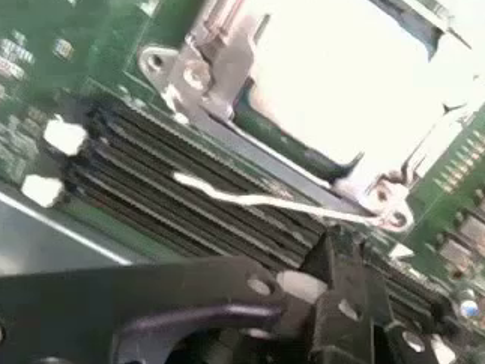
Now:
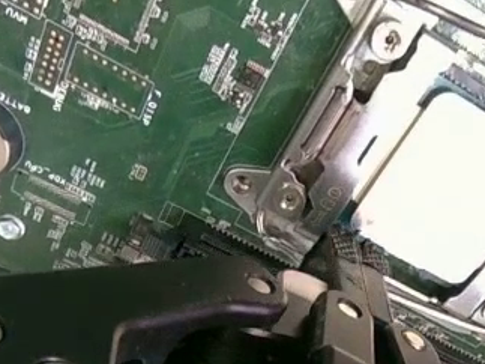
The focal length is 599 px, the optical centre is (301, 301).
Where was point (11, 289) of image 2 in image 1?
on the gripper
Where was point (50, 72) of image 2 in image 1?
out of view
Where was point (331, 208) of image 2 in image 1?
[231, 83]
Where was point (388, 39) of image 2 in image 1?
out of view
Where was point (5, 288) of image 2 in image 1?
on the gripper
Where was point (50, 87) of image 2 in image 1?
out of view
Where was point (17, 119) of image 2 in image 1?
out of view
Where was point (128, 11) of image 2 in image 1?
out of view
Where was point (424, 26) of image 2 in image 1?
out of view
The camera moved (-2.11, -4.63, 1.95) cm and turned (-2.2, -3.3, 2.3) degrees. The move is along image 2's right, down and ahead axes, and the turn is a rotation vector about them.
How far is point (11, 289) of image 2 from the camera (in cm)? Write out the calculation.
In image 1: it moves with the camera, so can't triangulate
Depth by eye ≈ 7.8 cm
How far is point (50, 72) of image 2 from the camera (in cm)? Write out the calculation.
In image 1: out of view, so can't triangulate
Depth by eye ≈ 14.6 cm
